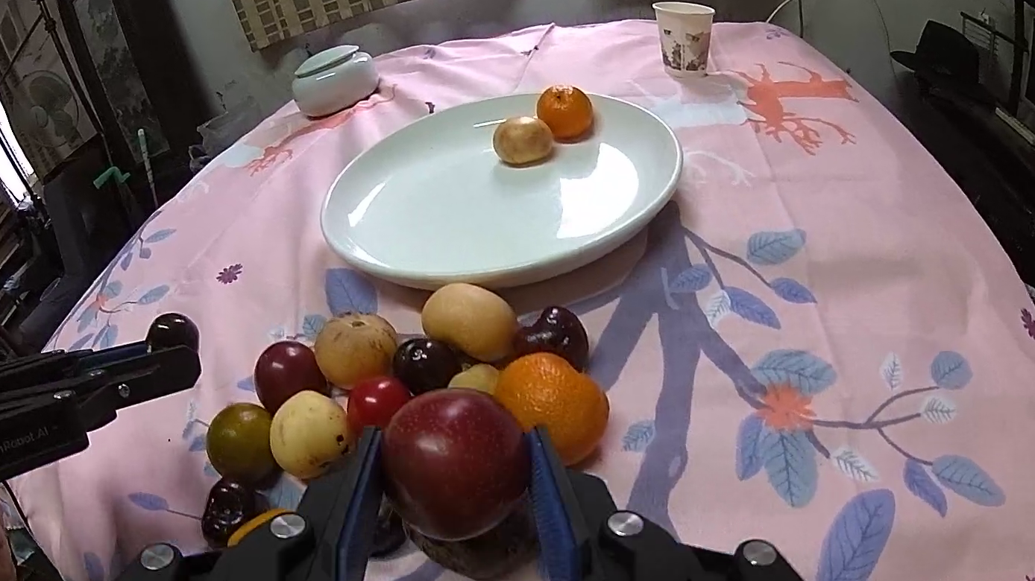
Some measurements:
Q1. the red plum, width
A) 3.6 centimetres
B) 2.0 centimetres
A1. A

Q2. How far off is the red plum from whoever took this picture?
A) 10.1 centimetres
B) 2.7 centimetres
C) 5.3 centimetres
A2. A

